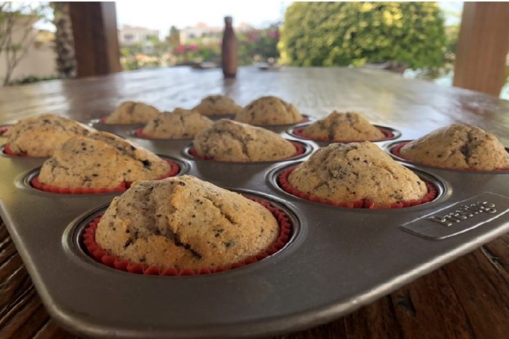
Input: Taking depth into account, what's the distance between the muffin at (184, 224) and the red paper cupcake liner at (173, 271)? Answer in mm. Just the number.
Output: 17
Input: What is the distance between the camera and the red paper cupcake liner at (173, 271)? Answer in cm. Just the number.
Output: 20.4
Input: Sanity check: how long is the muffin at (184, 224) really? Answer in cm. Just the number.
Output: 6.3
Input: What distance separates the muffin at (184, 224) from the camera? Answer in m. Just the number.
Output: 0.211
